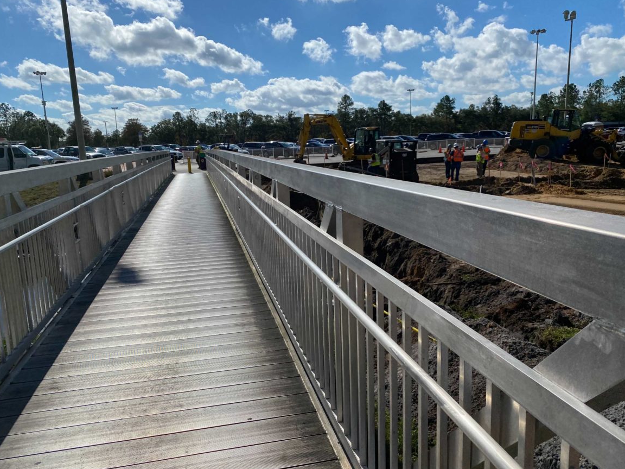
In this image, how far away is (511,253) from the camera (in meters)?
1.17

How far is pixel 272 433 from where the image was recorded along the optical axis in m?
2.91

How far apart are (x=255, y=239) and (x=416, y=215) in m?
4.37

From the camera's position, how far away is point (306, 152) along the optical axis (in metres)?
50.7

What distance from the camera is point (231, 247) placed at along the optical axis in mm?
7764

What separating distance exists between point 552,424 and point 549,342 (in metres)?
5.99

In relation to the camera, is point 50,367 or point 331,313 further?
point 50,367

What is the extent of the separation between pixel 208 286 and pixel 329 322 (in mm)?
3164

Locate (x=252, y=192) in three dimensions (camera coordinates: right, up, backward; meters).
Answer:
(-0.70, 0.48, -5.95)

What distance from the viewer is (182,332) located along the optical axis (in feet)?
14.3

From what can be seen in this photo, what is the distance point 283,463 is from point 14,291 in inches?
98.5

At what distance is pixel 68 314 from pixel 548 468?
410cm

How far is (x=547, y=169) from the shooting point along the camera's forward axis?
29.1 meters

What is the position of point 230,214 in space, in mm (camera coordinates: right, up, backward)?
(-1691, 408, -10615)

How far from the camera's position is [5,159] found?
96.2 ft

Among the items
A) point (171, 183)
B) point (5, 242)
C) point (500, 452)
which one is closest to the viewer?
point (500, 452)

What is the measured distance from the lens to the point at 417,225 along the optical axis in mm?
1646

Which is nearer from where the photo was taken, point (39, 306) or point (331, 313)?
point (331, 313)

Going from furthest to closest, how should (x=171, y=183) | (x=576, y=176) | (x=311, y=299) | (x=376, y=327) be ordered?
(x=576, y=176), (x=171, y=183), (x=311, y=299), (x=376, y=327)

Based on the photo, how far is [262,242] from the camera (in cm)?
528

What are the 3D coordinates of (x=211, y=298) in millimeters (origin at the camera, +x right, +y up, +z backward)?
(-1028, -656, -5271)

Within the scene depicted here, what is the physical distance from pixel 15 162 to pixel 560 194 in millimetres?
28882

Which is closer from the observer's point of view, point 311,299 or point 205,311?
point 311,299
